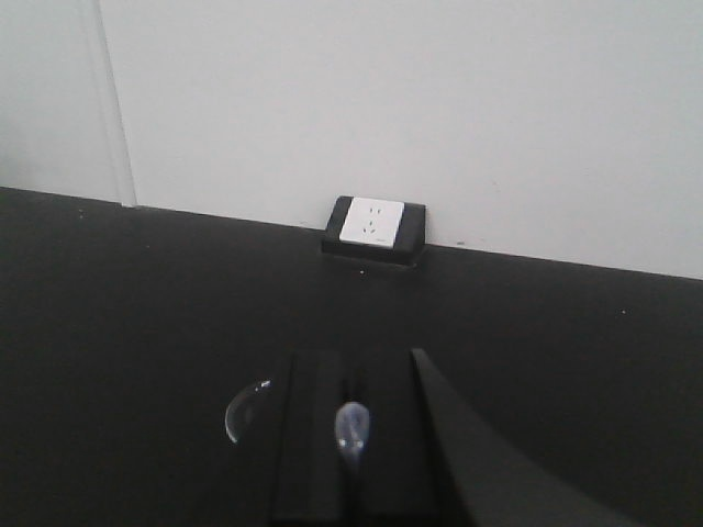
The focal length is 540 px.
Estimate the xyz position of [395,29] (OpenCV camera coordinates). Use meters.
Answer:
(0.061, -0.306, 0.766)

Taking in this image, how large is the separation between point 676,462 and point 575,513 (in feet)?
1.627

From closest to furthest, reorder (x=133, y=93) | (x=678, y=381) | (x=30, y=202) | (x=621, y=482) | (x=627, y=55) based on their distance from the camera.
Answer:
(x=621, y=482), (x=678, y=381), (x=627, y=55), (x=133, y=93), (x=30, y=202)

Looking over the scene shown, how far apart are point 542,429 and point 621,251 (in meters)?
0.390

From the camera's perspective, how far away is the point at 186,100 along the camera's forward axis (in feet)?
3.010

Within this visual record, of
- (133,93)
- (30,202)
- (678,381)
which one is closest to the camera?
(678,381)

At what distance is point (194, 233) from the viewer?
918mm

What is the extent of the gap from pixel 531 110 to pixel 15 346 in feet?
2.326

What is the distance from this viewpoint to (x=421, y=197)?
85.2 cm

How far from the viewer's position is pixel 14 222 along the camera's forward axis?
96.7cm

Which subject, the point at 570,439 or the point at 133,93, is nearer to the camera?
the point at 570,439

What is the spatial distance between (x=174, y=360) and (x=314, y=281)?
0.755 feet

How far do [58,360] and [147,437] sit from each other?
0.179 m

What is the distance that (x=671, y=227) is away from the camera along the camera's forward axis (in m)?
0.753

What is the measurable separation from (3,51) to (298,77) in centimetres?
58.9

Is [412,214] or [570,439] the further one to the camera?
[412,214]

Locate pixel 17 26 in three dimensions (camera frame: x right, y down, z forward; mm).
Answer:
(-599, -393, 974)

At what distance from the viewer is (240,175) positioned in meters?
0.941

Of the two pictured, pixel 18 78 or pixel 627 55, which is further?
pixel 18 78

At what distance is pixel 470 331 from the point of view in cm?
64.8

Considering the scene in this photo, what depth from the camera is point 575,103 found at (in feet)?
2.396

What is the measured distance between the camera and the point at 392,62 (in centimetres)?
78.4

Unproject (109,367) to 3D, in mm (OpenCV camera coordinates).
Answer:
(-261, 130, 586)
